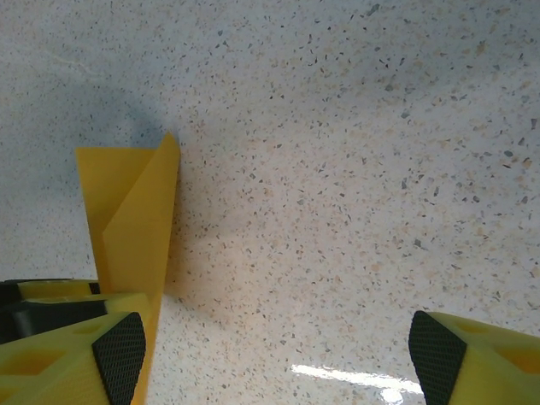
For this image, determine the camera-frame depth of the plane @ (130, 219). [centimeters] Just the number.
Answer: 21.6
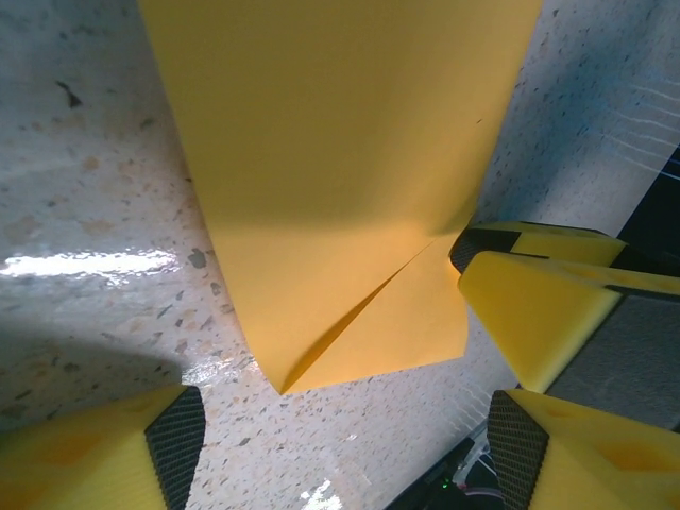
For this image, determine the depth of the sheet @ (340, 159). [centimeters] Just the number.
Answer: 8.7
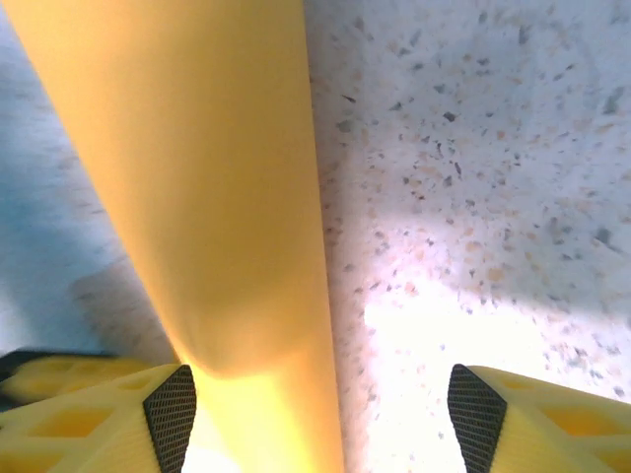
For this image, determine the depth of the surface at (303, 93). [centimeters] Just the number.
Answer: 7.3
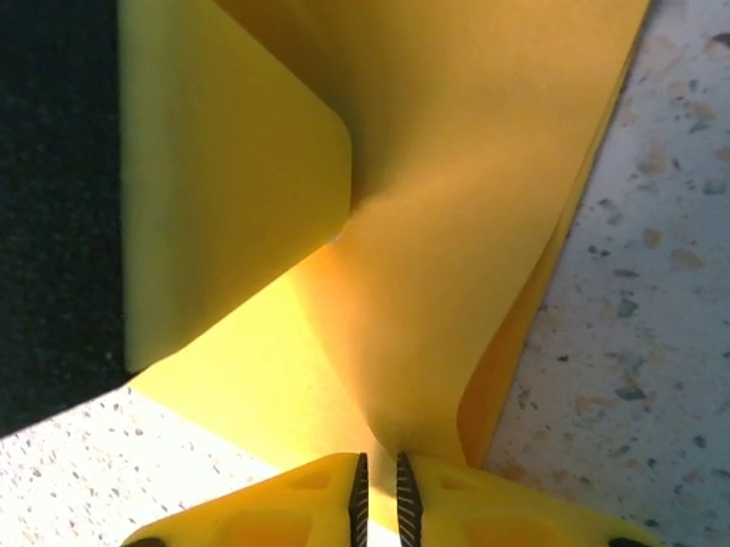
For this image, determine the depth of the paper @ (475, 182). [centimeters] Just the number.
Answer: 7.3
